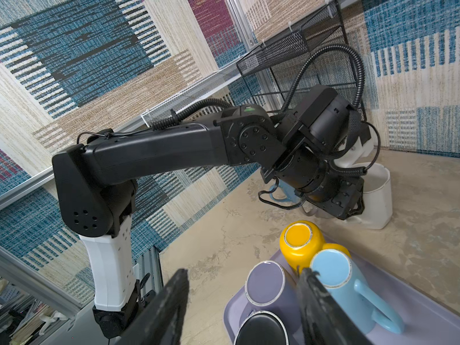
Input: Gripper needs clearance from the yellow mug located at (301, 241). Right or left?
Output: Left.
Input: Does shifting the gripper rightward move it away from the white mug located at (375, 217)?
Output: No.
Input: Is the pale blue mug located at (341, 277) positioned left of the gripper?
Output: No.
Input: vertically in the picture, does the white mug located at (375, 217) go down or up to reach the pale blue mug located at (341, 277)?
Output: Down.
